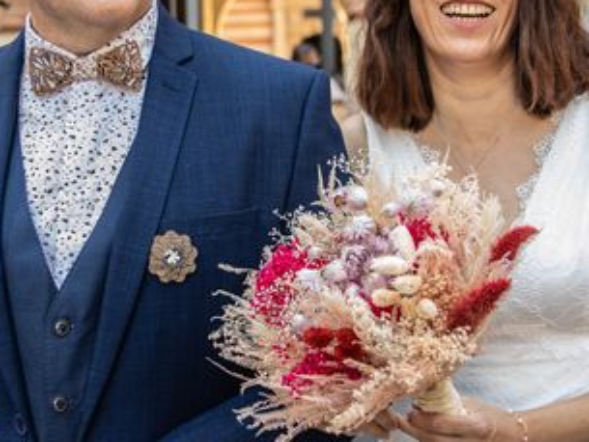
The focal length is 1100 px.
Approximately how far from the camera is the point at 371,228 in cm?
155

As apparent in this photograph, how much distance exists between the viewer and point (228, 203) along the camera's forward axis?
1863mm

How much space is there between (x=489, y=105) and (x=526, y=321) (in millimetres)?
484

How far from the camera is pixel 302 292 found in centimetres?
154

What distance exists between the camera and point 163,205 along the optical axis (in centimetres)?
184

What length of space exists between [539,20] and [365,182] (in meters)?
0.85

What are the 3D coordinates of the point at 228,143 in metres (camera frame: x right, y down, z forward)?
(-0.11, -0.13, 1.90)

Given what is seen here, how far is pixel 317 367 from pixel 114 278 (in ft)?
1.43

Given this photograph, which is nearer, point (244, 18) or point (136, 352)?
point (136, 352)

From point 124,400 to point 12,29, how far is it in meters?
8.54

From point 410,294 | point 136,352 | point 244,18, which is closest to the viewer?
point 410,294

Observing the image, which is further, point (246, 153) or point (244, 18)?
point (244, 18)

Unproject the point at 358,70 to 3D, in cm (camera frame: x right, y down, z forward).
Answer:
(15, -34, 254)

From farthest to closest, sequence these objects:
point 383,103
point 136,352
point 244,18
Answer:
point 244,18, point 383,103, point 136,352

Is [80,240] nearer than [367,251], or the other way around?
[367,251]

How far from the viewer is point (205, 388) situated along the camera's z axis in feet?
6.21

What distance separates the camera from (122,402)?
1.83 m

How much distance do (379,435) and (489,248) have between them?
50 centimetres

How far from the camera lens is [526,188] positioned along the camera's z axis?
231cm

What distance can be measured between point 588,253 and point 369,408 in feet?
2.81

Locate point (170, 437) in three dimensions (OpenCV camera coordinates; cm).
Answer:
(-20, 36, 181)

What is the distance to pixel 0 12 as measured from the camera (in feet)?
18.5

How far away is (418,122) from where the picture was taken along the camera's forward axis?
8.04ft
